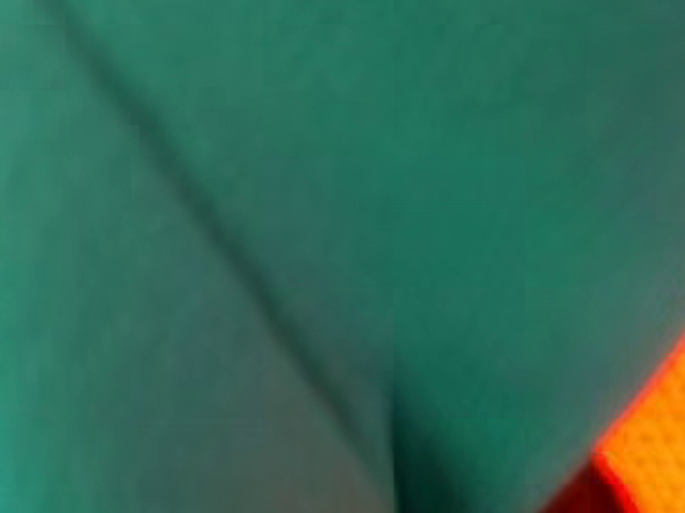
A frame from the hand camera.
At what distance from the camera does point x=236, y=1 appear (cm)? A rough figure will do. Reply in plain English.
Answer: The camera is separated from point x=236, y=1 by 5 cm.
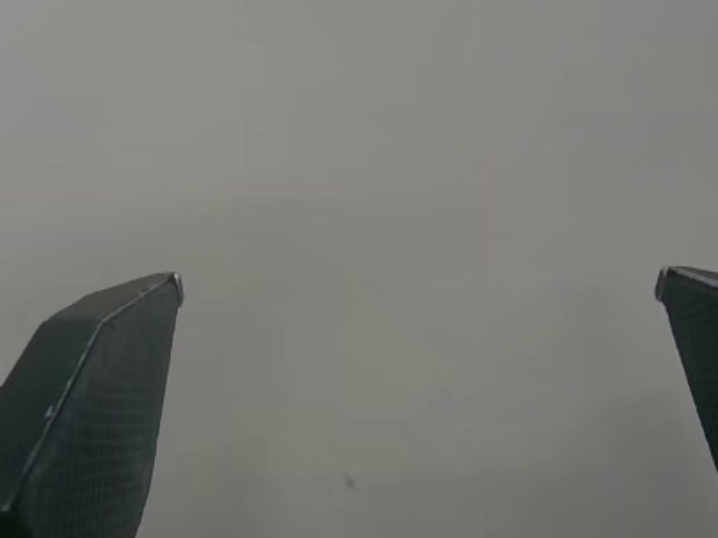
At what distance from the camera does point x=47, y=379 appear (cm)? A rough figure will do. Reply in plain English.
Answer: The camera is separated from point x=47, y=379 by 6 cm.
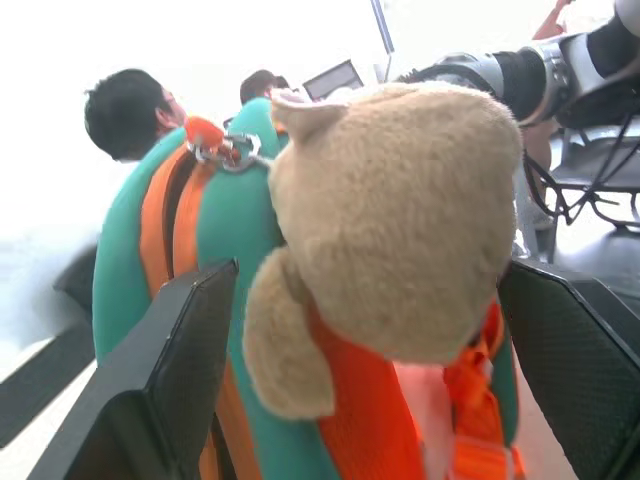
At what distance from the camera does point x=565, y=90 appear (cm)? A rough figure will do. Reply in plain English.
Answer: The camera is separated from point x=565, y=90 by 31 cm.
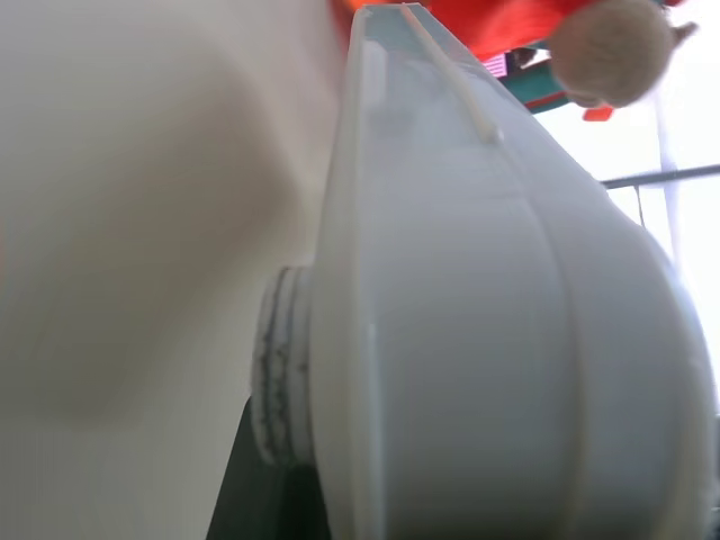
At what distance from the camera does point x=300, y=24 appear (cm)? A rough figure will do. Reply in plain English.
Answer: The camera is separated from point x=300, y=24 by 24 cm.
